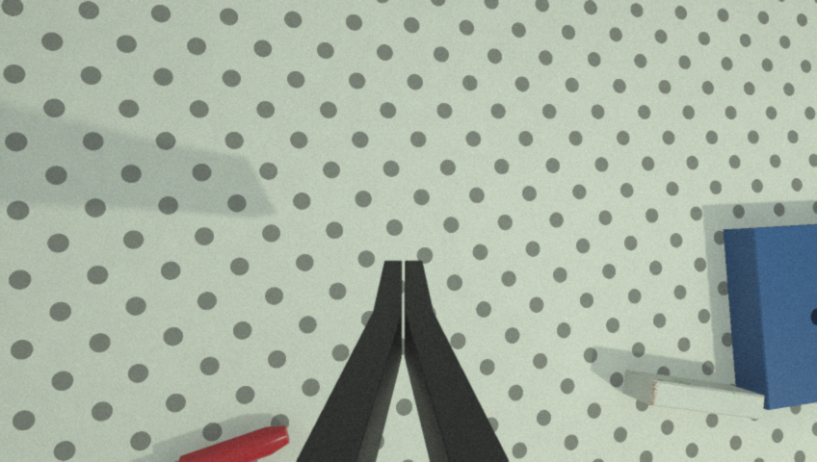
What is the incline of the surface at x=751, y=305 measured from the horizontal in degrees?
90 degrees
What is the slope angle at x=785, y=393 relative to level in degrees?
0 degrees
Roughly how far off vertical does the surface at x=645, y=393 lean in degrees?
0 degrees
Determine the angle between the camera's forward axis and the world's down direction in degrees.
12 degrees
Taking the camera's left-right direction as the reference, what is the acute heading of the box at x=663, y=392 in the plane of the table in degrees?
10 degrees
